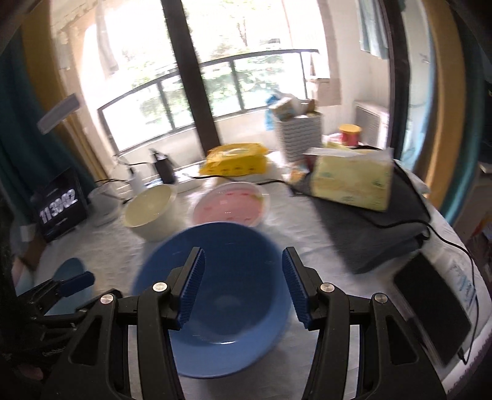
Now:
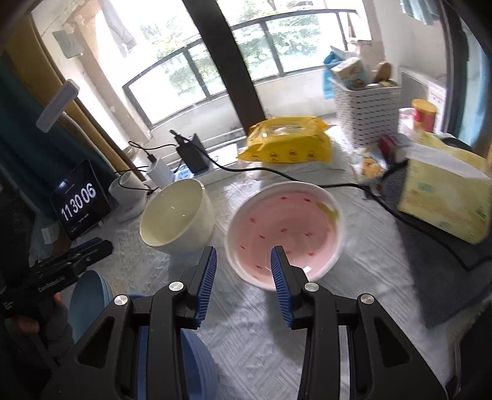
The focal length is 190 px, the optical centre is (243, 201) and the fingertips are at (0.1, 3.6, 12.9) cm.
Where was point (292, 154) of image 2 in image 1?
[238, 168]
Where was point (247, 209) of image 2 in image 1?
[204, 201]
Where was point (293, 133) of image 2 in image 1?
[240, 153]
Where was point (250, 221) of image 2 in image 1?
[206, 209]
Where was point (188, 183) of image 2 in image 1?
[161, 187]
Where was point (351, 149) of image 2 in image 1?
[284, 165]
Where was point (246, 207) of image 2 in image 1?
[203, 200]
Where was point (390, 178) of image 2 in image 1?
[307, 178]
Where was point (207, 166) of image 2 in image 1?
[174, 181]
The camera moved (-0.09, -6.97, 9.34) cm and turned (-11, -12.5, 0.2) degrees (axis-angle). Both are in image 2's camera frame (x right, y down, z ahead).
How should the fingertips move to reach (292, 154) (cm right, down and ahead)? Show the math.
Match in image 1: (238, 168)
Lens distortion: too large to triangulate
Depth ≈ 26.7 cm
Right of the camera ≈ 7.2 cm
Down from the camera ≈ -7.0 cm
From the fingertips = (right, down, depth) - fingertips = (7.2, -7.0, 26.7) - (0.1, 3.6, 12.9) = (7.1, -10.6, 13.8) cm
Is that point where the fingertips would close? no
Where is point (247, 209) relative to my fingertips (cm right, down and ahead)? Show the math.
Match in image 1: (204, 201)
Lens distortion: small
With the camera's turn undone = (204, 201) rotated by (11, 12.5, -0.2) degrees = (246, 164)
Shift in y = 164 - 209 = -45 px
Pixels from centre = 164 - 201 = -37 px
Depth = (focal length * move down - pixels from centre * move ahead) / shift = (190 * (-6.97) - (-37) * 9.34) / (-45) = (-1324.3 - (-345.58)) / (-45) = -978.72 / (-45) = 21.7 cm
Right of the camera = (x - centre x) * depth / focal length = (247 - 243) * 21.7 / 190 = 0.5 cm
Down from the camera = (y - centre y) * depth / focal length = (209 - 201) * 21.7 / 190 = 0.9 cm
From the fingertips = (right, down, depth) - fingertips = (0.5, 0.9, 21.7) - (0.1, 3.6, 12.9) = (0.4, -2.7, 8.8) cm
Is that point where the fingertips would close? no
